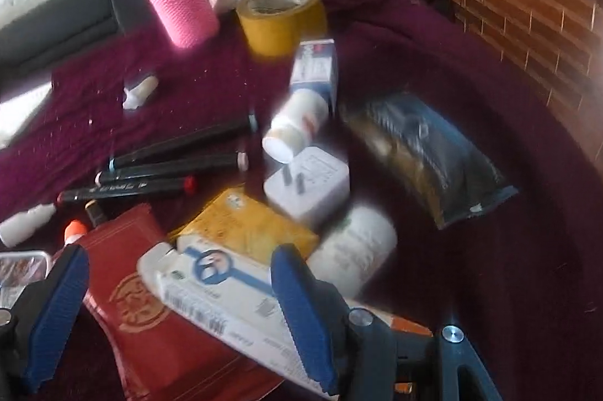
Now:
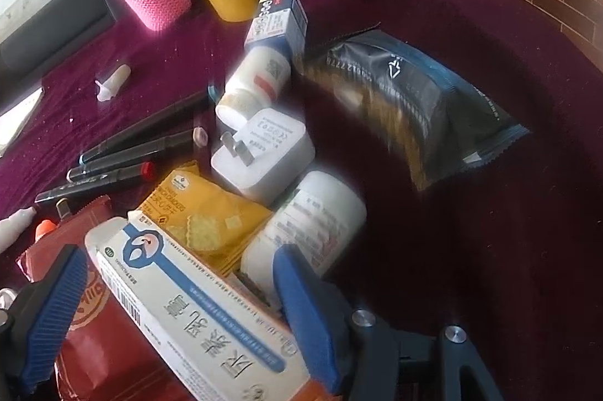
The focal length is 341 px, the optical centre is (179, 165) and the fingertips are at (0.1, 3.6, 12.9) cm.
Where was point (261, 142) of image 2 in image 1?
[310, 176]
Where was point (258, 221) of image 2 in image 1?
[308, 241]
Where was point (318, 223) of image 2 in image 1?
[367, 247]
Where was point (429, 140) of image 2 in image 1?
[448, 192]
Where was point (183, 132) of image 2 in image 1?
[226, 154]
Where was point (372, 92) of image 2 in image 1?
[400, 145]
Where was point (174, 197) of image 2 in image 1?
[230, 215]
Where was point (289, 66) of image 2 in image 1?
[328, 110]
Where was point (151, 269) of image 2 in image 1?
[229, 283]
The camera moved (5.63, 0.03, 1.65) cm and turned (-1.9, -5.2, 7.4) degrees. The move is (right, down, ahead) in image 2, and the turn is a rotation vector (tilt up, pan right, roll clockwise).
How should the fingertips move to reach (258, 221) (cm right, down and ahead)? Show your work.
In image 1: (308, 241)
Lens distortion: too large to triangulate
Depth by eye ≈ 15.6 cm
Right of the camera = (x - centre x) · depth / focal length = (258 - 179) · 15.6 / 341 = 3.6 cm
Down from the camera = (y - centre y) · depth / focal length = (221 - 165) · 15.6 / 341 = 2.6 cm
Offset = (right, down, depth) - fingertips = (3.6, 2.6, 15.6) - (0.1, 3.6, 12.9) = (3.5, -1.0, 2.7) cm
Between the fingers? no
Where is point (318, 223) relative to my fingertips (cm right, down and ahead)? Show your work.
In image 1: (367, 247)
Lens distortion: too large to triangulate
Depth by eye ≈ 12.2 cm
Right of the camera ≈ 5.3 cm
Down from the camera ≈ 2.2 cm
Offset = (right, down, depth) - fingertips = (5.3, 2.2, 12.2) - (0.1, 3.6, 12.9) = (5.2, -1.4, -0.7) cm
Between the fingers? no
